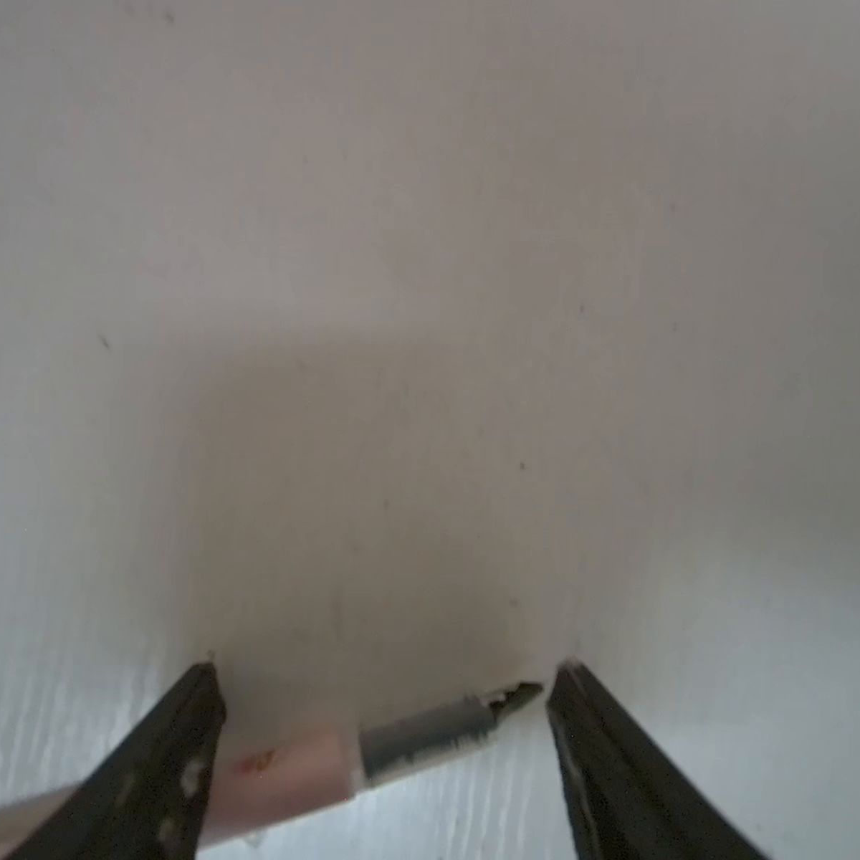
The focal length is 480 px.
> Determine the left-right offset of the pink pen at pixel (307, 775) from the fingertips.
Left by 1.6cm.
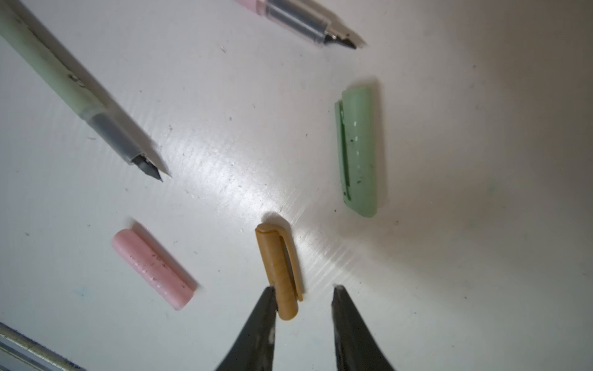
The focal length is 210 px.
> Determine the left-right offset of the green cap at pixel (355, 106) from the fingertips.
Right by 2.4cm.
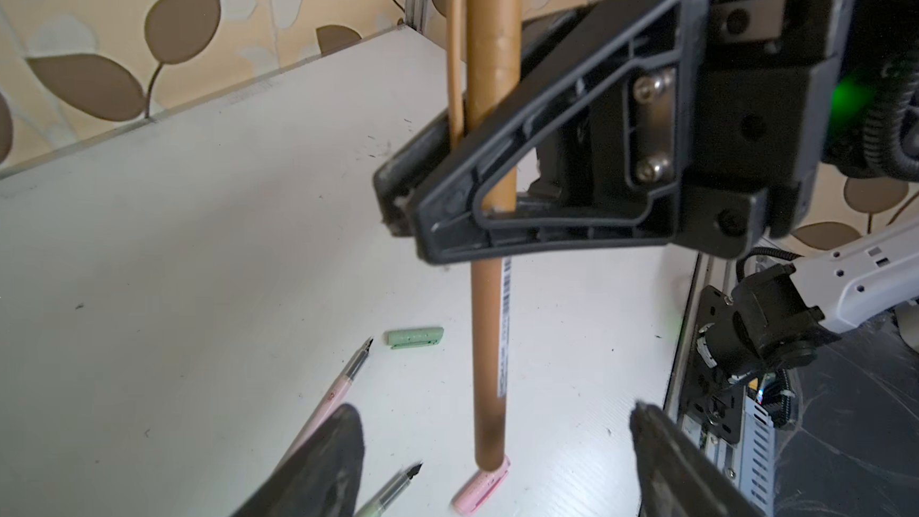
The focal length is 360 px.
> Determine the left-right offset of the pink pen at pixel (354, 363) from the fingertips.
Left by 14.0cm.
